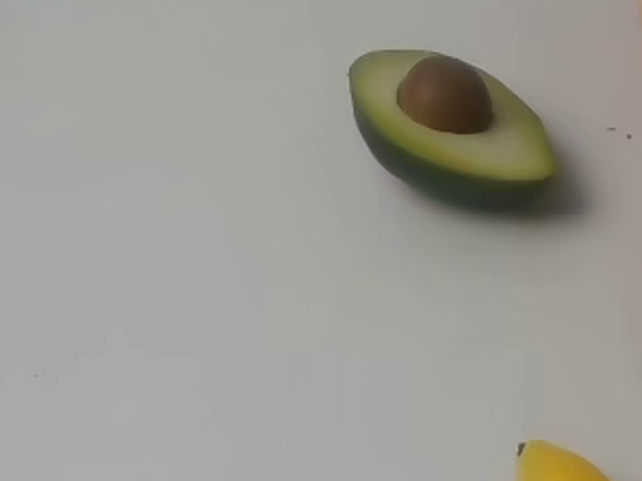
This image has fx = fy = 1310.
Input: please estimate depth for the point at (506,154)
In cm, please.
Output: 50.0
Input: From this vantage point, how far off is the point at (508,189), in cm?
Output: 49.6
Input: How far back from the lens is the point at (237,96), in cm?
Output: 57.7
Input: What depth does the camera see the point at (450,48) at, in cm?
Output: 58.6
Input: Tell me how far into the scene the point at (239,193) sits, measured from the camera. In cm, please.
Output: 53.7
Input: What is the depth value of the point at (233,248), in cm?
Output: 51.7
Input: Report the point-to-point distance between the point at (450,48) and the point at (239,193). In cm, please.
Output: 12.2
